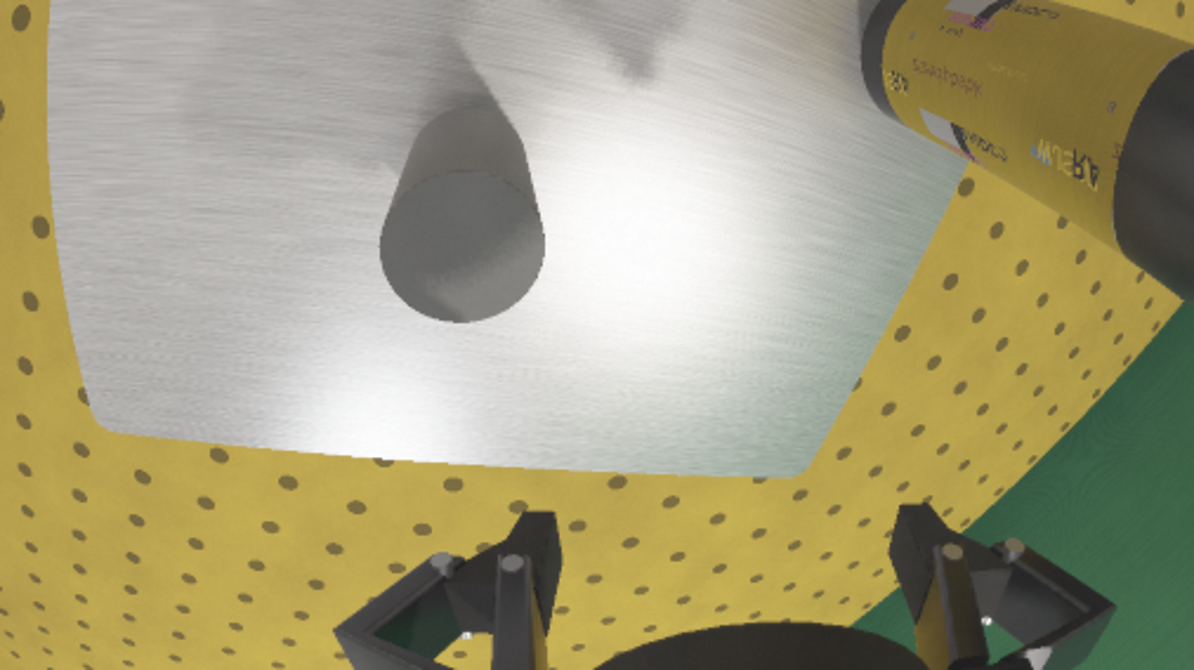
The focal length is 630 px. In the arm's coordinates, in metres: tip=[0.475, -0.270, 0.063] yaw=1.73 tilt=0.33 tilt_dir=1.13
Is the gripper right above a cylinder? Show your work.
Cylinder: pixel (463, 220)
Where the gripper would land: (614, 271)
Gap right in the picture ≈ -0.046 m
Gap up in the picture ≈ 0.058 m
Picture right, in the arm's axes = (cos(yaw), sin(yaw)) = (cos(1.73), sin(1.73)) = (-0.159, 0.987)
Picture up, in the arm's axes = (-sin(yaw), cos(yaw)) = (-0.987, -0.159)
Move = gap right × picture right + gap up × picture up = -0.046 × (-0.159, 0.987) + 0.058 × (-0.987, -0.159) = (-0.050, -0.055) m
Target = tip + move = (0.475, -0.270) + (-0.050, -0.055) = (0.425, -0.325) m
Length of the move = √((-0.050)² + (-0.055)²) = 0.074 m
Lined up (within 0.02 m)? 0.074 ≥ 0.02, so no
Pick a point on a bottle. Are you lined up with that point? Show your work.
Bottle: pixel (1157, 159)
Where the gripper would land: (614, 271)
Gap right in the picture ≈ 0.098 m
Gap up in the picture ≈ 0.087 m
Picture right, in the arm's axes = (cos(yaw), sin(yaw)) = (cos(1.73), sin(1.73)) = (-0.159, 0.987)
Picture up, in the arm's axes = (-sin(yaw), cos(yaw)) = (-0.987, -0.159)
Move = gap right × picture right + gap up × picture up = 0.098 × (-0.159, 0.987) + 0.087 × (-0.987, -0.159) = (-0.101, 0.083) m
Target = tip + move = (0.475, -0.270) + (-0.101, 0.083) = (0.374, -0.187) m
Length of the move = √((-0.101)² + 0.083²) = 0.131 m
Lined up (within 0.02 m)? 0.131 ≥ 0.02, so no
